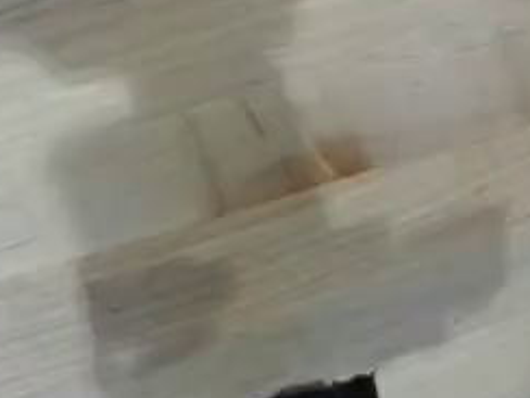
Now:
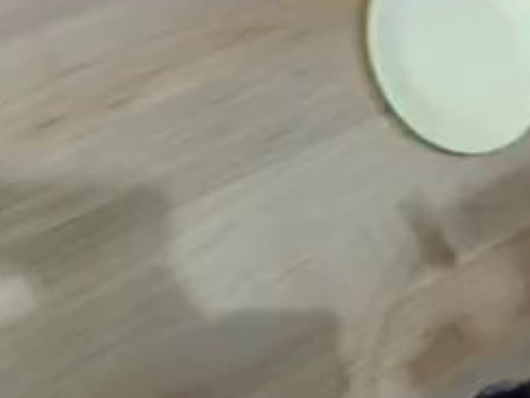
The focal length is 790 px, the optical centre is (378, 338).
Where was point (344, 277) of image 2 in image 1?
out of view
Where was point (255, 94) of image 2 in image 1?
out of view
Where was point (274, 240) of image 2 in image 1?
out of view
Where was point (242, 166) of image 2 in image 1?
out of view
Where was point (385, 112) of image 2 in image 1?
out of view
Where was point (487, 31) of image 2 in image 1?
out of view
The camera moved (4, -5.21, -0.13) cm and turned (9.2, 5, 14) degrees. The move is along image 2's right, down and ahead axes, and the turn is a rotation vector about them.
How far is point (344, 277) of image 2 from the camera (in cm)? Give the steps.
Same point in image 1: out of view, so can't triangulate
Depth by eye ≈ 40.2 cm
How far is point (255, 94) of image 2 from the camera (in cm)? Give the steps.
Same point in image 1: out of view, so can't triangulate
Depth by eye ≈ 38.0 cm
